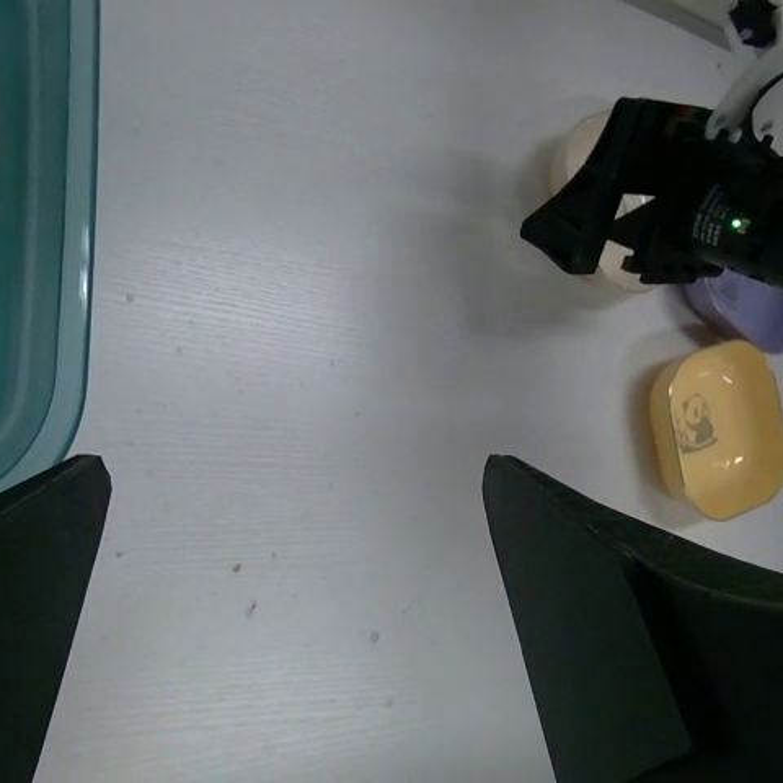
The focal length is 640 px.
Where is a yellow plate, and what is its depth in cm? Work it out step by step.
Location: (716, 416)
Endpoints: (704, 350), (736, 515)
Size in the image = sqrt((736 - 704)^2 + (515 - 350)^2) = 168 px
Real size ≈ 14.2 cm
Distance = focal length * real size / size in the image = 640 * 14.2 / 168 = 54.1 cm
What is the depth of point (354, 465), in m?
0.424
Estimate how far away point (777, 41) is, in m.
0.310
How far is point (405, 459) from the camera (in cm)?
44.0
